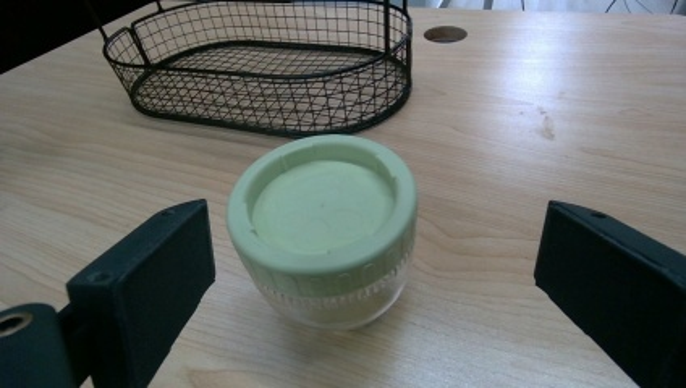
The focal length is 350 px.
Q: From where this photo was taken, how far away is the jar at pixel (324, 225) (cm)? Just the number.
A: 14.6
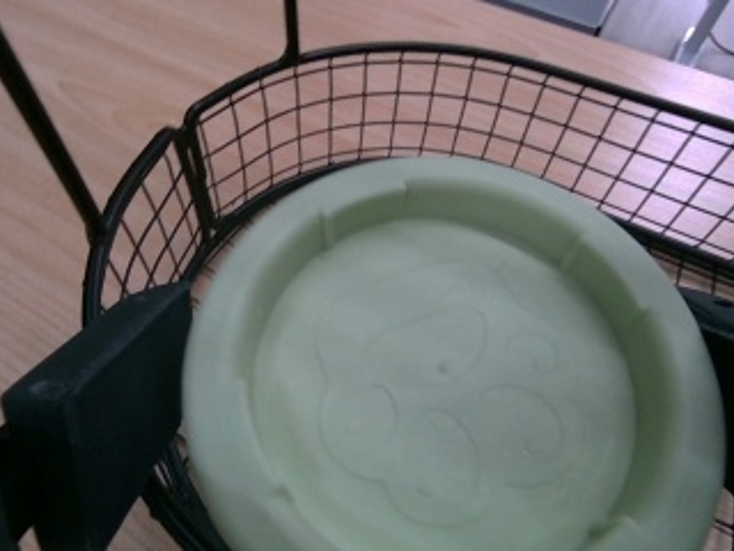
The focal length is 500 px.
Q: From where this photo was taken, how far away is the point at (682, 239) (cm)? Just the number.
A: 19.6
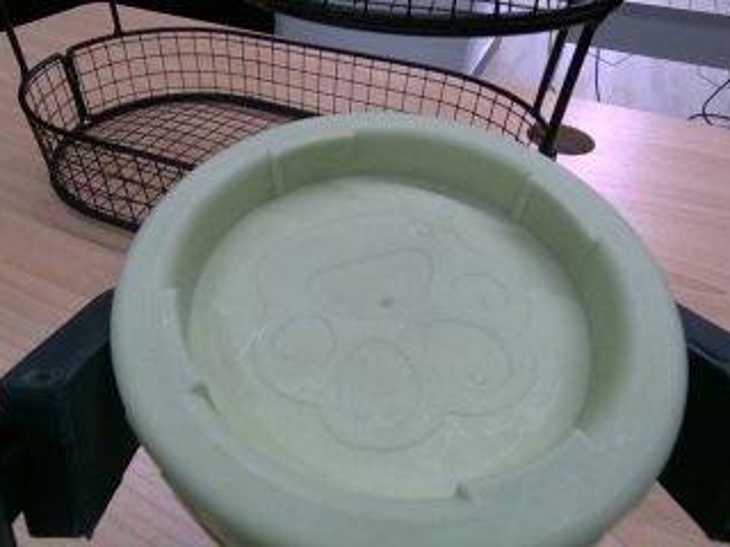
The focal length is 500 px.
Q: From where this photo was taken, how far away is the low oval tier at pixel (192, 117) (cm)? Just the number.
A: 37.0
